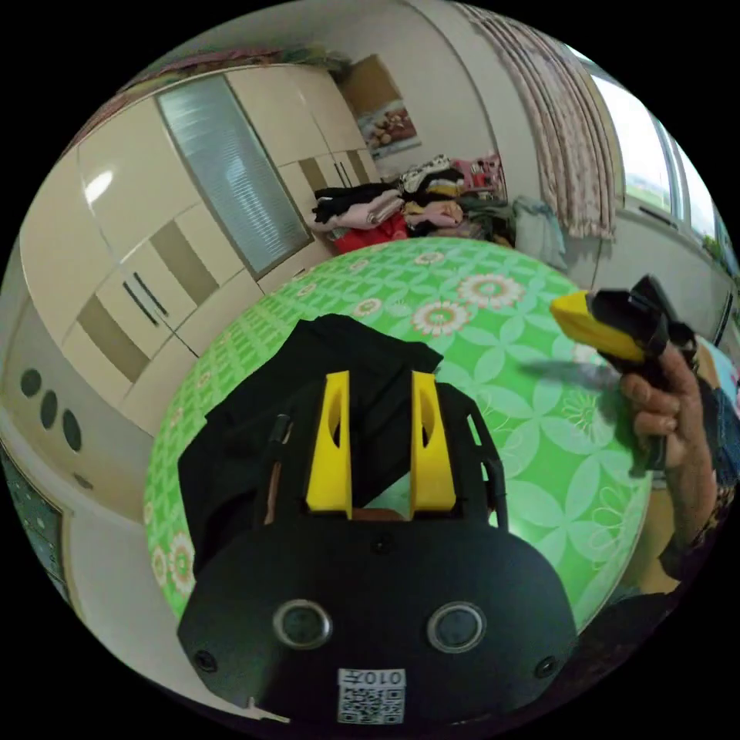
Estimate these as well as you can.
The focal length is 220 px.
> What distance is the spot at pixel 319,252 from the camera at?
1.493 meters.
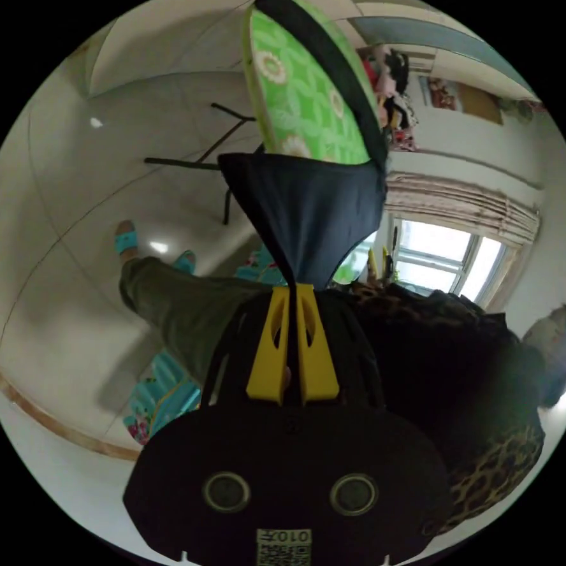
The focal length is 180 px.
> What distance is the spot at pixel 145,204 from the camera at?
0.756 meters.
